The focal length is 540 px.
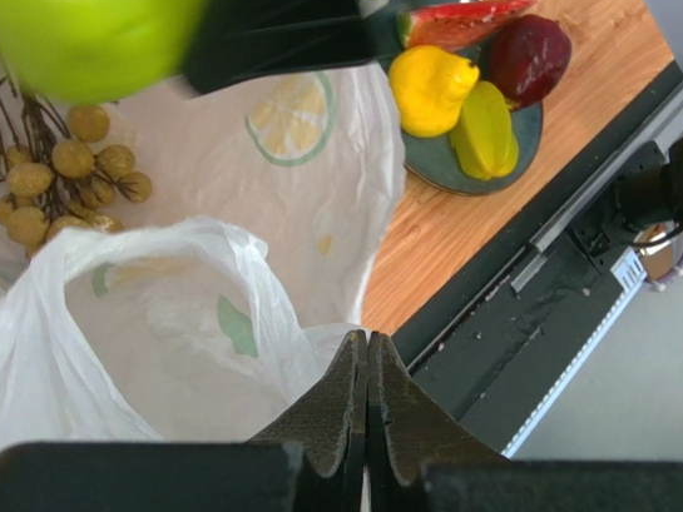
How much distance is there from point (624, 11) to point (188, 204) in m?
0.618

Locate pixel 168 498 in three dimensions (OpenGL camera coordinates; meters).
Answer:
(-0.010, -0.014, -0.031)

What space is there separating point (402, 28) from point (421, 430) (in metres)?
0.436

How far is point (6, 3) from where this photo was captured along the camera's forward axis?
0.547 feet

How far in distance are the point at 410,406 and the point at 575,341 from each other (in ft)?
1.697

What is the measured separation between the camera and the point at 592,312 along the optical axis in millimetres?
564

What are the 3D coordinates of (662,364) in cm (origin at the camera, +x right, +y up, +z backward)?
(37.4, -12.7, -60.2)

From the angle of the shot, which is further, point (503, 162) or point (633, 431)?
point (633, 431)

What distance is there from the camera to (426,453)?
0.234 feet

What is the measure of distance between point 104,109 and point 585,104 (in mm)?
511

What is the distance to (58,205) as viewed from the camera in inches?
14.27

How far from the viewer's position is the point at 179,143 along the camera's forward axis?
1.302 ft

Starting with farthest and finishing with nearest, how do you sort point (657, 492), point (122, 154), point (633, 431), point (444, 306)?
point (633, 431) → point (444, 306) → point (122, 154) → point (657, 492)

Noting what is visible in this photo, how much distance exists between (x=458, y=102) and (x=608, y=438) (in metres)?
0.385

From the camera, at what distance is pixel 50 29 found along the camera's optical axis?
170mm

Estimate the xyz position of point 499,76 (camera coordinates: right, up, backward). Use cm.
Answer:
(14.4, 16.3, -49.0)

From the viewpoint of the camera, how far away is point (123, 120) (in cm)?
39.6

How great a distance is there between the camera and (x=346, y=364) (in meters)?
0.115

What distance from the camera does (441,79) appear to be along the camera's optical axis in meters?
0.428

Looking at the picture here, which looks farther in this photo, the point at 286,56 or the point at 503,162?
the point at 503,162

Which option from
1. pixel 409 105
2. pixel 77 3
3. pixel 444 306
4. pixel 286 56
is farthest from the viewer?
pixel 444 306

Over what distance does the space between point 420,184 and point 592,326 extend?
248 millimetres

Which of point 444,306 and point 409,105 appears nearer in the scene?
point 409,105
